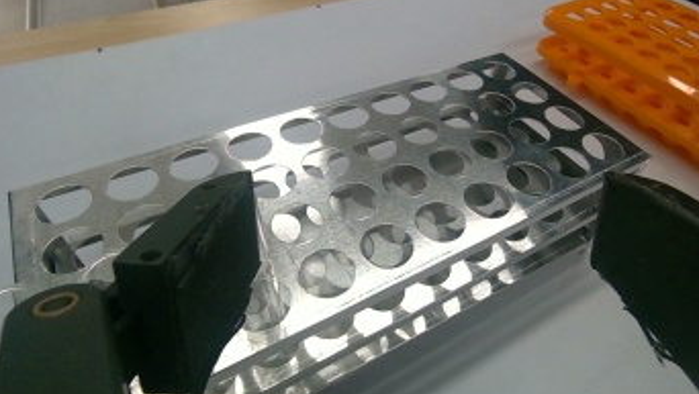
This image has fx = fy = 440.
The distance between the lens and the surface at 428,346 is 20 centimeters.
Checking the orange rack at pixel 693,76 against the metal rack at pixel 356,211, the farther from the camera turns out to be the orange rack.
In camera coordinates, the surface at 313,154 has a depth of 18 centimeters.
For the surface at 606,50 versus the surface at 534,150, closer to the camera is the surface at 534,150.
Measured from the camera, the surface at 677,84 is 28 centimeters away.
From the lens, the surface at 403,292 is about 17 centimeters away.
